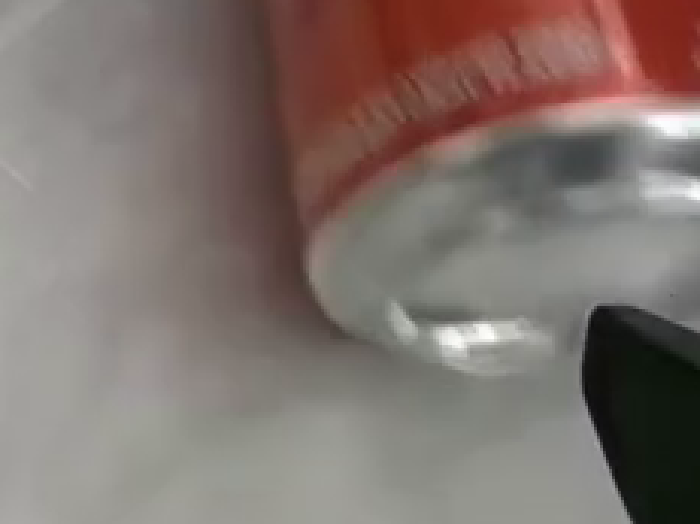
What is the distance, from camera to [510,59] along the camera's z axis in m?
0.13

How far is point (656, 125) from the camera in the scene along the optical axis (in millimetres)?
124

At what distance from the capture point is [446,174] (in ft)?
0.41

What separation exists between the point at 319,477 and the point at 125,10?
0.09 metres

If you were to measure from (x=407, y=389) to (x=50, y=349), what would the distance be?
0.06 metres

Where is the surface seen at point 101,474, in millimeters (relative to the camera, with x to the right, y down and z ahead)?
(-33, 28, 129)

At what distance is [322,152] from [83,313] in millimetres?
41

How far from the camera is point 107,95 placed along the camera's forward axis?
15.9cm

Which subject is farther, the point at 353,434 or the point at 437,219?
the point at 353,434

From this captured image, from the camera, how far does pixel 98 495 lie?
0.419 ft

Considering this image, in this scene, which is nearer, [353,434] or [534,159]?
[534,159]

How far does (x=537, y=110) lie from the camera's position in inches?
4.84

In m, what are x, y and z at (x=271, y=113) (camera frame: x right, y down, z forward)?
(-0.014, -0.027, 0.177)

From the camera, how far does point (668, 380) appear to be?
0.331 feet

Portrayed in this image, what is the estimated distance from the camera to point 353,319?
14.5cm

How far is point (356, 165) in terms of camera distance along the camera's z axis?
0.430 feet

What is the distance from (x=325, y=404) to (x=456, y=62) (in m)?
0.06

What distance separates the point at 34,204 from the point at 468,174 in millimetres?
63

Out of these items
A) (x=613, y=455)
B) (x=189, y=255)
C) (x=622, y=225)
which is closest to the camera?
(x=613, y=455)

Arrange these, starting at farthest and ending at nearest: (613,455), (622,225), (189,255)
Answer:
(189,255) → (622,225) → (613,455)

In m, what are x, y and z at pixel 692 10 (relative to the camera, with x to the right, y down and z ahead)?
(0.043, -0.032, 0.134)

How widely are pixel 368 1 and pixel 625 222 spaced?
44 mm
